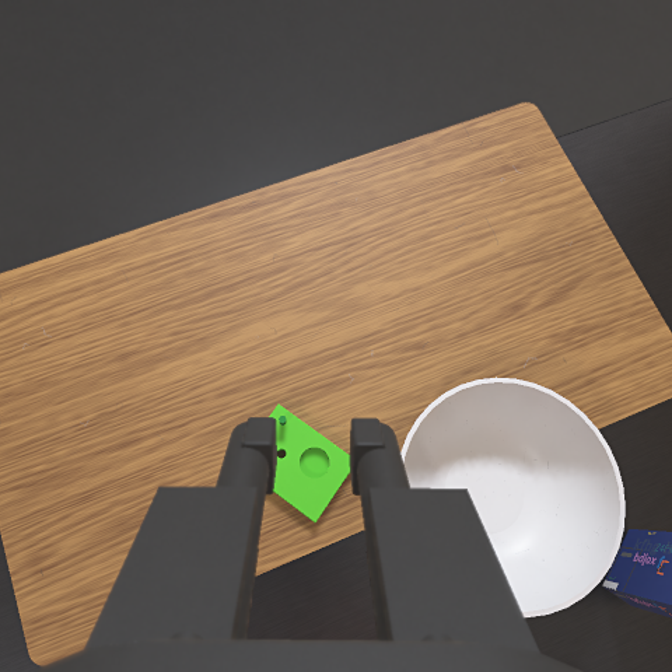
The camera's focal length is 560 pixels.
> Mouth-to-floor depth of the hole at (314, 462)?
approximately 0.5 cm
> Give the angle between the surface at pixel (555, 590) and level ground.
approximately 71 degrees
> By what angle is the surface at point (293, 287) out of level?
approximately 0 degrees
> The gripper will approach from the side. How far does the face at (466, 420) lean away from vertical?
approximately 44 degrees
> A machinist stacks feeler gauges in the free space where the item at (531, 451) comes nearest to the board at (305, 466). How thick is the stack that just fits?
approximately 3.4 cm
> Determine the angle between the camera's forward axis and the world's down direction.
approximately 17 degrees
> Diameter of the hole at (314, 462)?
approximately 2.1 cm
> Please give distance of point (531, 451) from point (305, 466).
approximately 15.6 cm
